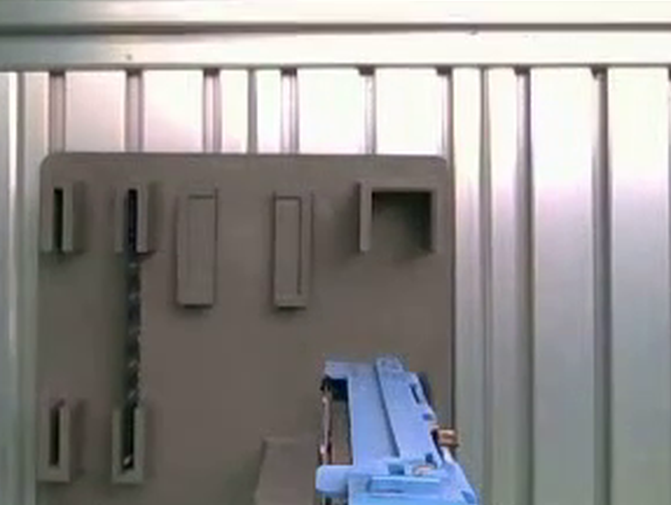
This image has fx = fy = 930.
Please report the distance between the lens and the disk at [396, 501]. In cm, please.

about 13.7 cm

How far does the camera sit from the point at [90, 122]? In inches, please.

about 18.3 in

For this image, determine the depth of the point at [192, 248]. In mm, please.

about 452 mm

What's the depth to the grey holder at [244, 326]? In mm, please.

about 461 mm

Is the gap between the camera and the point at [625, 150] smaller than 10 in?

no

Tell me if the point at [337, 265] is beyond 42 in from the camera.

no

